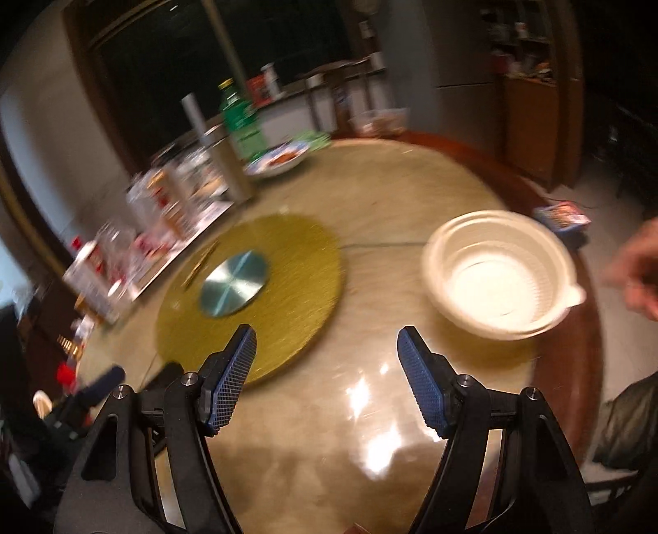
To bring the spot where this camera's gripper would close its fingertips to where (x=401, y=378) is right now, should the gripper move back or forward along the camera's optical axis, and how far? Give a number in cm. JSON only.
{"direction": "forward", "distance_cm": 9.3}

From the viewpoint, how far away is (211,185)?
2.423 ft

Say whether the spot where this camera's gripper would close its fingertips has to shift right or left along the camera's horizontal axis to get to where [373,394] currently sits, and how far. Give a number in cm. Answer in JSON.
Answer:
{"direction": "right", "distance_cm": 4.5}

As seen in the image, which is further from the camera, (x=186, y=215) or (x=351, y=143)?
(x=351, y=143)

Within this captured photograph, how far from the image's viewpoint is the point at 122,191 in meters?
1.218

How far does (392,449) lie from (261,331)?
19.3cm

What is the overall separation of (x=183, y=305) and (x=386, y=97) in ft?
5.950

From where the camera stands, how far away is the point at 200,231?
0.522 m

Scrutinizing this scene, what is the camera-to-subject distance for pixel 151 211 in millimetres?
461

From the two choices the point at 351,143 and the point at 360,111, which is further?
the point at 360,111

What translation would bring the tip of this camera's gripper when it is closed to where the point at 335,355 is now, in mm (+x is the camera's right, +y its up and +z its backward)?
(9, -57, -132)

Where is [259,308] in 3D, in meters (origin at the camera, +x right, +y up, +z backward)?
(-0.084, -0.051, -0.313)

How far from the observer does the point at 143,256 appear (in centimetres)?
50.9

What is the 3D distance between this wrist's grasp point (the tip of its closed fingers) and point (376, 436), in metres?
0.139

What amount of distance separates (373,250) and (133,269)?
544mm

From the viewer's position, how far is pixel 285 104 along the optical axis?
1.352 metres

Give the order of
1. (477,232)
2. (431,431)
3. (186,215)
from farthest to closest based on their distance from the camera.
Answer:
(186,215) → (477,232) → (431,431)

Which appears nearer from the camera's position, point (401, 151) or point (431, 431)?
point (431, 431)

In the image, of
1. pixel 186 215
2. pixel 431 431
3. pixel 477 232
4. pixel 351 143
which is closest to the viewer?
pixel 431 431

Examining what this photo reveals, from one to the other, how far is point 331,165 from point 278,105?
3.697 ft

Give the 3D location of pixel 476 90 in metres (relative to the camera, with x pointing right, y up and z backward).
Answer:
(0.902, 1.067, -1.028)

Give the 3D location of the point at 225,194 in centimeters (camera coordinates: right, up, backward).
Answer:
(-27.1, 20.0, -62.8)

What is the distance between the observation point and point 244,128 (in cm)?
73.2

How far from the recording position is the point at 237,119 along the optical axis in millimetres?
700

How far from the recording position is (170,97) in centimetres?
110.4

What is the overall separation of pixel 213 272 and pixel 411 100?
59.74 inches

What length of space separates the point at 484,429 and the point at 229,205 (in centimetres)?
61.5
